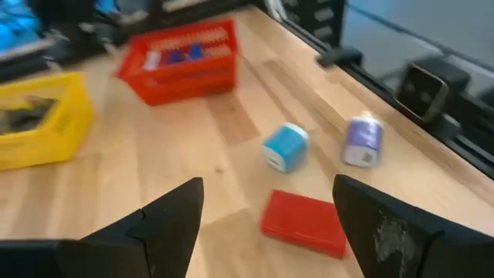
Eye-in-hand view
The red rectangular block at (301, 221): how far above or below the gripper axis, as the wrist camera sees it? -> down 0.062 m
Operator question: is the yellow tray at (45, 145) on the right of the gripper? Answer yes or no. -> no
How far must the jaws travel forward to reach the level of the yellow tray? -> 0.148 m
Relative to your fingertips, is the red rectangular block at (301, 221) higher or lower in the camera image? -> lower
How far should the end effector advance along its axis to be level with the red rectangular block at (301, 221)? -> 0.055 m
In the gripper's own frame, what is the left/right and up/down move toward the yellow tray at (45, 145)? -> left 0.227 m; down 0.038 m
